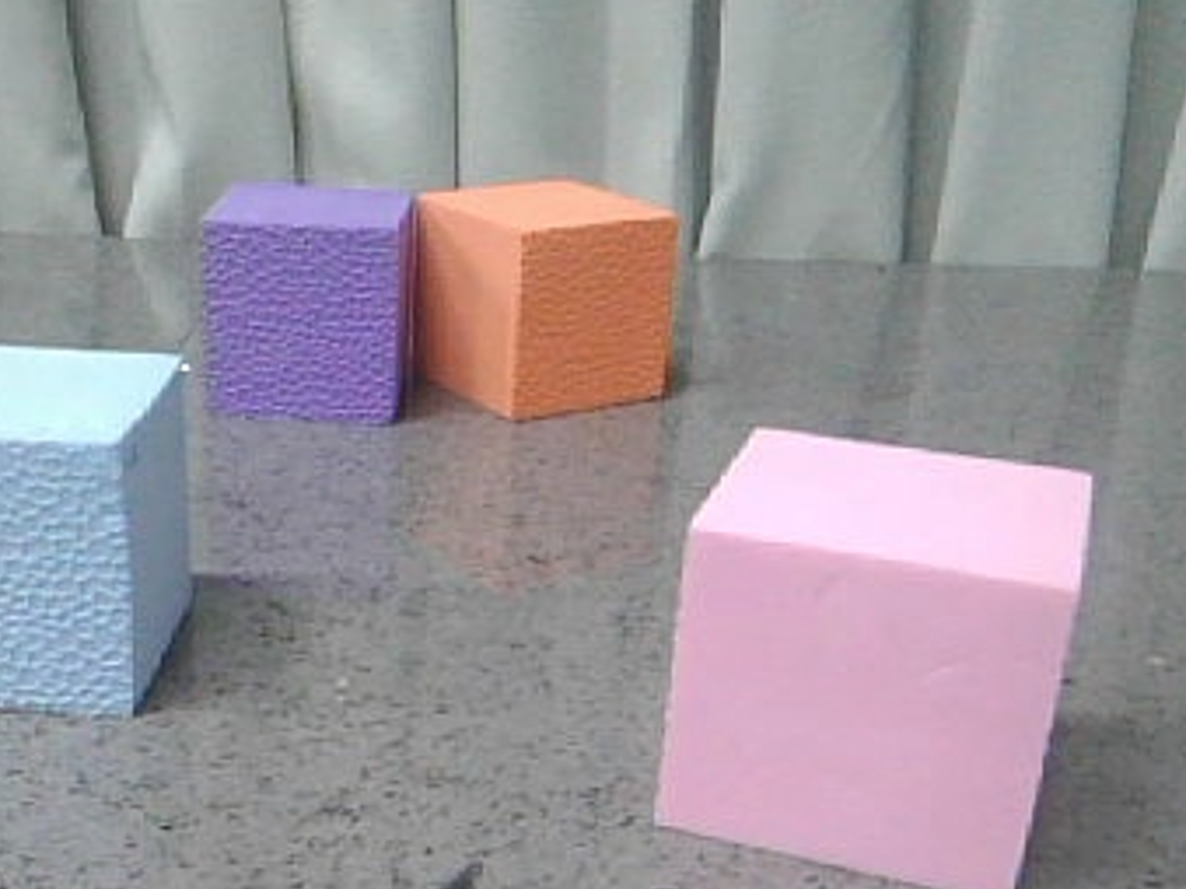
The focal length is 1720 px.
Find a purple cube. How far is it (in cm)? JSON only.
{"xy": [306, 264], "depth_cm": 51.4}
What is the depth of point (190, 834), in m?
0.314
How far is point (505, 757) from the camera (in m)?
0.341
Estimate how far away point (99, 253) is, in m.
0.736
